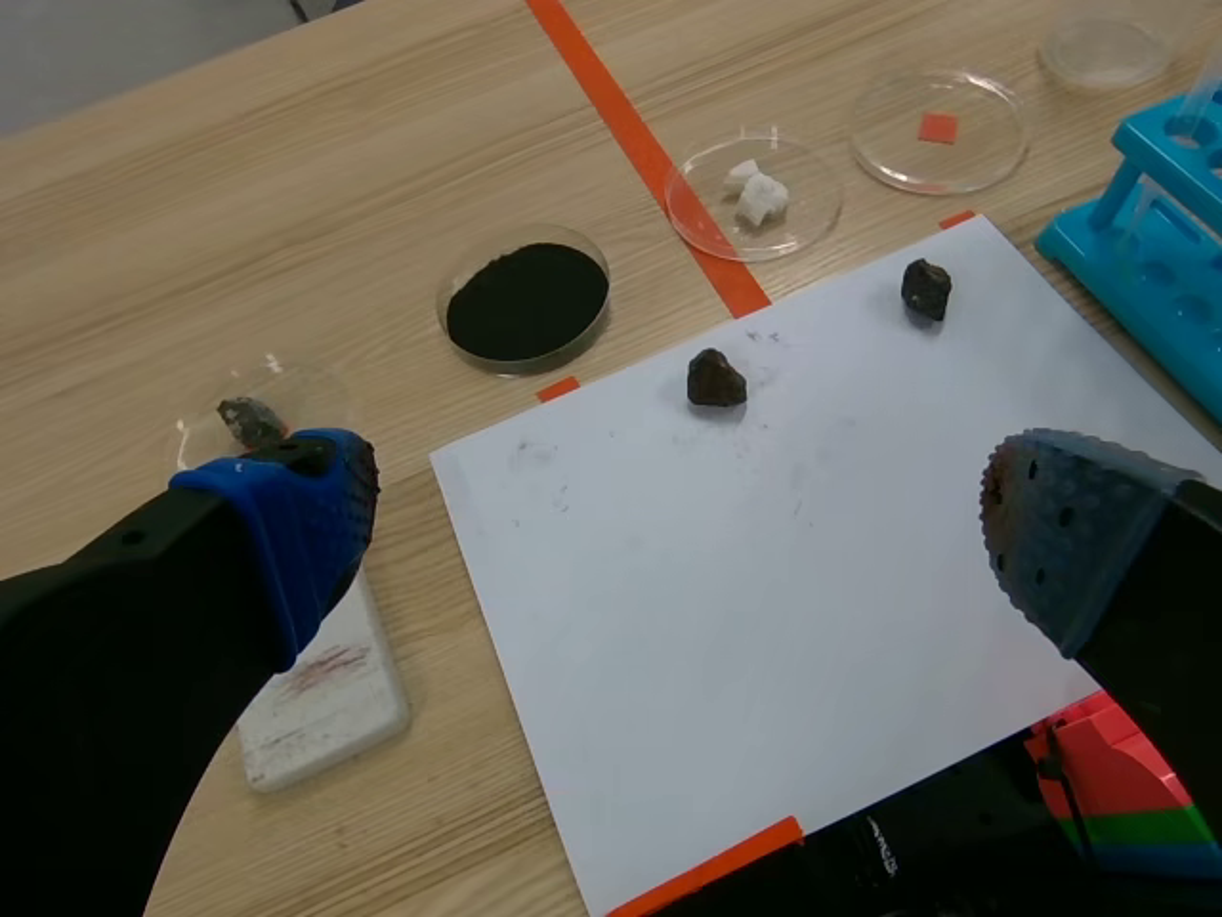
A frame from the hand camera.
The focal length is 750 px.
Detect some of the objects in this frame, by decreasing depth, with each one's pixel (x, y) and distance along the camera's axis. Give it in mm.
red square piece: [934, 127], 411 mm
petri dish: [927, 132], 409 mm
petri dish: [699, 211], 403 mm
white rock: [734, 182], 397 mm
petri dish: [527, 298], 387 mm
black powder: [533, 300], 386 mm
white rock: [762, 197], 384 mm
petri dish: [287, 396], 381 mm
dark brown rock: [249, 421], 352 mm
dark brown rock: [927, 287], 340 mm
dark brown rock: [711, 381], 332 mm
blue test tube rack: [1148, 249], 329 mm
white paper sheet: [734, 581], 305 mm

